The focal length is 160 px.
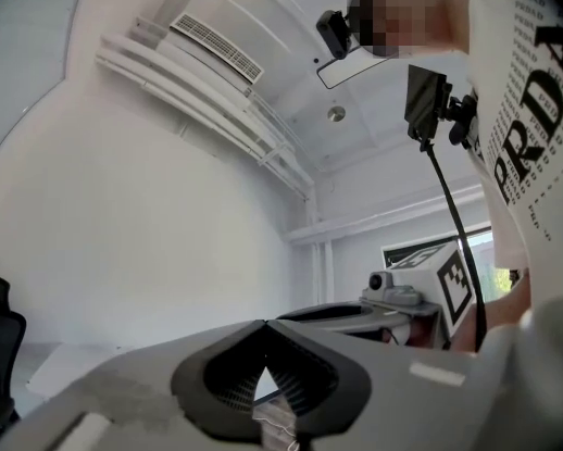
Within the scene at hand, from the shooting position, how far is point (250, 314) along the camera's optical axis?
60.51 inches

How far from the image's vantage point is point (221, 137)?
1841mm

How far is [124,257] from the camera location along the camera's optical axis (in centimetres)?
81.0

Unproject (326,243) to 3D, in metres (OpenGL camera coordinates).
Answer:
(0.605, -0.243, -2.175)

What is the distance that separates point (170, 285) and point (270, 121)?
2034 millimetres

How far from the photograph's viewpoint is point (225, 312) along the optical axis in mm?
1325

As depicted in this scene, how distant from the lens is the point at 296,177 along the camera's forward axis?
7.572 feet

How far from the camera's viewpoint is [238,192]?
1849mm

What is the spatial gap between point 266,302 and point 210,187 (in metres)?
1.413

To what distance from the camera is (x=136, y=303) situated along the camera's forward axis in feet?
2.597

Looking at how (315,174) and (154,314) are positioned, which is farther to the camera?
(315,174)

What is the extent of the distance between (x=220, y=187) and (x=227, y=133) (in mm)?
590

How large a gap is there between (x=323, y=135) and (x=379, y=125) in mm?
823

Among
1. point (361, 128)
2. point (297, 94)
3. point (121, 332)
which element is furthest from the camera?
point (361, 128)

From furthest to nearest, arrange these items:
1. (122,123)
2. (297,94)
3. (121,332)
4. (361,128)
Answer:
(361,128) → (297,94) → (122,123) → (121,332)

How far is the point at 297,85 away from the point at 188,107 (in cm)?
123.8

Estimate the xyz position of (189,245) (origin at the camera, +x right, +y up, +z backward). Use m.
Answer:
(-0.769, -0.162, -1.239)

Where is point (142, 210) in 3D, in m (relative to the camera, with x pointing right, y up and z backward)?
(-1.044, 0.130, -0.987)

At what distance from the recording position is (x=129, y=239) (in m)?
0.867

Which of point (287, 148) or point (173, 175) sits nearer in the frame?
point (173, 175)

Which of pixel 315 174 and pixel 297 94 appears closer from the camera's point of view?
pixel 297 94

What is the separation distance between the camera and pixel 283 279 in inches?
81.87

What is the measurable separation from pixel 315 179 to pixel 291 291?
5.711 ft
